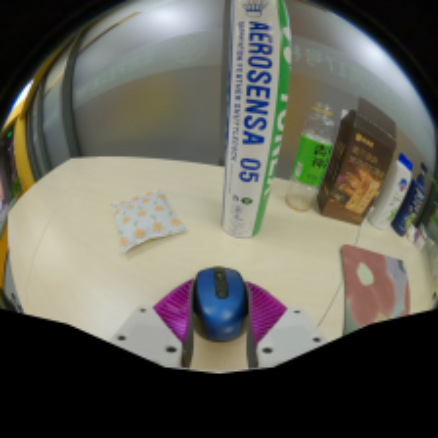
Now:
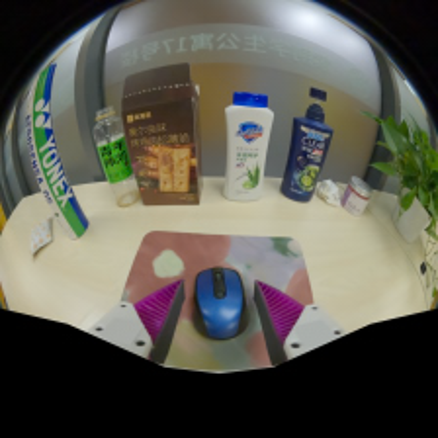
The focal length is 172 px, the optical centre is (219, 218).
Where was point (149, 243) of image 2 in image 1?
[347, 255]
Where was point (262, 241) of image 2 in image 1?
[395, 261]
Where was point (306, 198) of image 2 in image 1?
[402, 233]
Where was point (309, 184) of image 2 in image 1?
[408, 225]
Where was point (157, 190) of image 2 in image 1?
[342, 206]
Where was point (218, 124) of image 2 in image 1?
hidden
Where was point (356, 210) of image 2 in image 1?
[419, 247]
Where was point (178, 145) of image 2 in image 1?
[377, 179]
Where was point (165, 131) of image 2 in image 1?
[375, 164]
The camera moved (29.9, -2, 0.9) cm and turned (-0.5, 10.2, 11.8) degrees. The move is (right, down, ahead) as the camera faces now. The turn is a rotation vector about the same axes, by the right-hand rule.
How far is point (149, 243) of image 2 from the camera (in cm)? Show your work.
Match in image 1: (347, 255)
Lens distortion: too large to triangulate
Depth by eye ≈ 25.5 cm
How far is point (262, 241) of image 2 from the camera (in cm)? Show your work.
Match in image 1: (395, 261)
Lens distortion: too large to triangulate
Depth by eye ≈ 26.0 cm
